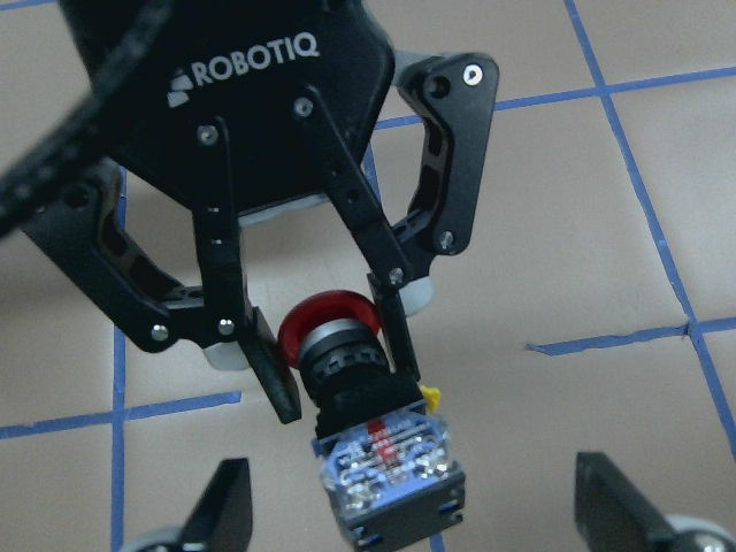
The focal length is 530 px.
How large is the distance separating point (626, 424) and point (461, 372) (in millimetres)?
131

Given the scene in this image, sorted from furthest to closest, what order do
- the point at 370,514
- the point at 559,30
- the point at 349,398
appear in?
the point at 559,30, the point at 349,398, the point at 370,514

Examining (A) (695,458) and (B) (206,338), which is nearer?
(B) (206,338)

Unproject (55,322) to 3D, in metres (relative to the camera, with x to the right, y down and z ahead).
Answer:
(-0.276, 0.041, 0.468)

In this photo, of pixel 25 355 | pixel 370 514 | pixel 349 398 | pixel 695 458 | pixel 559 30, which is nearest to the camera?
pixel 370 514

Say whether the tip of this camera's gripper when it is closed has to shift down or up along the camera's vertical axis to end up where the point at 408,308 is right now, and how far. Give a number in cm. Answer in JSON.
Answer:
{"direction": "up", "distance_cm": 4.7}

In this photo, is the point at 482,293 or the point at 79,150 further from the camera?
the point at 482,293

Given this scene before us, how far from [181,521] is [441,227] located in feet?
1.160

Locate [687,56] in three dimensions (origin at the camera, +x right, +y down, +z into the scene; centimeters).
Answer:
(31.8, -22.0, 53.4)

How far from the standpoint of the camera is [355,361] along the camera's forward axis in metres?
0.169

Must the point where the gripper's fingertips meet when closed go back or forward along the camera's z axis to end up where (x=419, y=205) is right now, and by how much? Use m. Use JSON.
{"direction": "forward", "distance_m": 0.022}

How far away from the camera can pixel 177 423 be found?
432 millimetres

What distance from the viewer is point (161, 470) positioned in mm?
420

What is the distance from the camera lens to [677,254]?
46.1 centimetres

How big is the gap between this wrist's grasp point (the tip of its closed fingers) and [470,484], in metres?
0.273

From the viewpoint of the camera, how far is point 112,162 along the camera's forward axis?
0.493 feet

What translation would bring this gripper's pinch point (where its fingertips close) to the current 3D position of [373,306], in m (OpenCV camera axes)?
(-0.011, -0.047, 0.030)

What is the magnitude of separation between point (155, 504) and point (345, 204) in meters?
0.360

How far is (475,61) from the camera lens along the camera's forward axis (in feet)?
0.492

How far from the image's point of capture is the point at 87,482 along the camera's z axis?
0.420m

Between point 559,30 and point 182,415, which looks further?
point 559,30

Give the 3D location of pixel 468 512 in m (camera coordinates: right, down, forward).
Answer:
(0.073, 0.176, 0.399)

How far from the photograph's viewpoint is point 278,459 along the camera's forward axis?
1.374 ft

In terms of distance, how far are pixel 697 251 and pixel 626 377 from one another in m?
0.134

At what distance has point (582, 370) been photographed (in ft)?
1.413

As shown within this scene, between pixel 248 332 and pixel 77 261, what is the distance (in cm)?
5.2

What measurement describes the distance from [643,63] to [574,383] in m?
0.335
